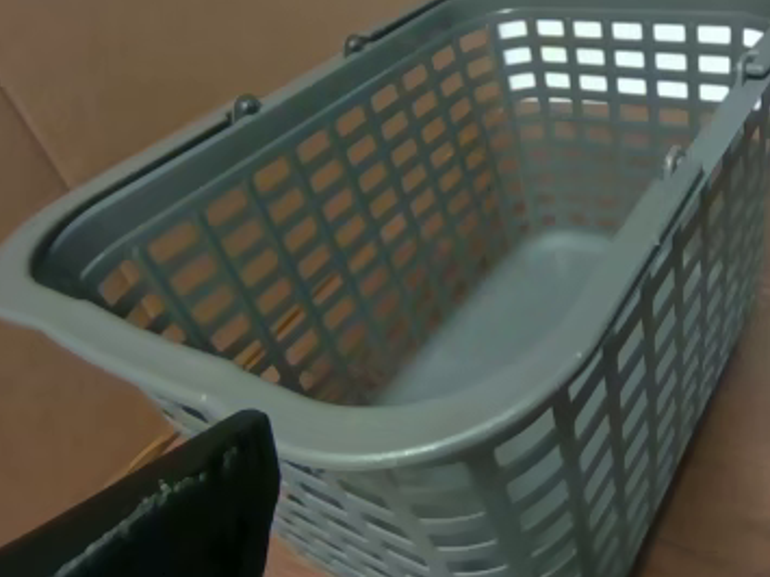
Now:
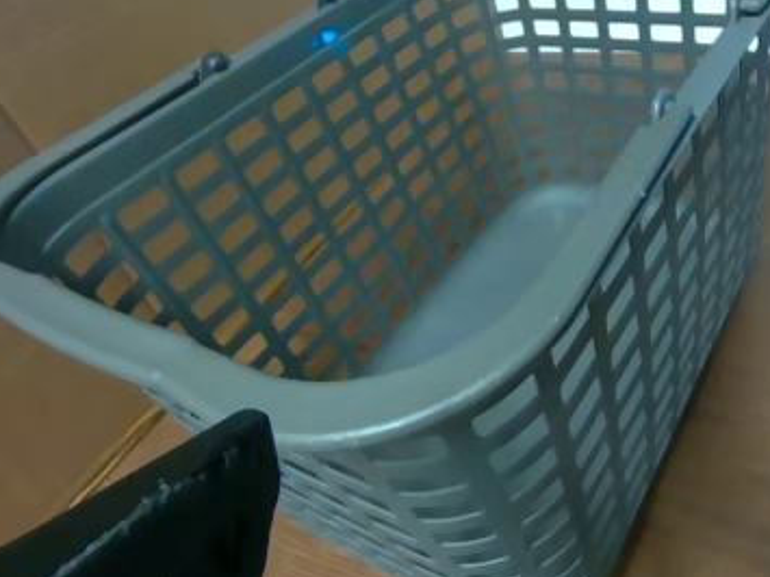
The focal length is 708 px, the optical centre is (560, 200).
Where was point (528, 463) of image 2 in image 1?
[541, 494]
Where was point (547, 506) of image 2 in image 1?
[556, 539]
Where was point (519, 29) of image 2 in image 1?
[531, 81]
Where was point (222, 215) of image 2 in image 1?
[245, 251]
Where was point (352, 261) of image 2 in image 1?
[364, 298]
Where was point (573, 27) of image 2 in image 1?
[583, 80]
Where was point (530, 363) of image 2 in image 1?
[550, 397]
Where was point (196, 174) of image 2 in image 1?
[223, 211]
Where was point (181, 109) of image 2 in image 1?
[214, 148]
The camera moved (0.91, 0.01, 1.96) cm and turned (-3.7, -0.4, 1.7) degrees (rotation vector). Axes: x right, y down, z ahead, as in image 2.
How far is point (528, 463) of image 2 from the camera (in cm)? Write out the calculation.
Match in image 1: (541, 494)
Lens distortion: small
With the camera's turn undone = (541, 494) rotated by (3.7, 0.4, -1.7) degrees = (554, 442)
Disparity in x = 554 - 528 = 26 px
Pixels from centre = 554 - 560 = -6 px
Depth = (focal length * move right - pixels from centre * move ahead) / disparity = (708 * 0.91 - (-6) * 1.96) / 26 = (644.28 - (-11.76)) / 26 = 656.04 / 26 = 25.2 cm
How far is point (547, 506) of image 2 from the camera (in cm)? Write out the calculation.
Match in image 1: (556, 539)
Lens distortion: small
With the camera's turn undone = (556, 539) rotated by (3.7, 0.4, -1.7) degrees = (570, 484)
Disparity in x = 570 - 547 = 23 px
Pixels from centre = 570 - 560 = 10 px
Depth = (focal length * move right - pixels from centre * move ahead) / disparity = (708 * 0.91 - 10 * 1.96) / 23 = (644.28 - 19.6) / 23 = 624.68 / 23 = 27.2 cm
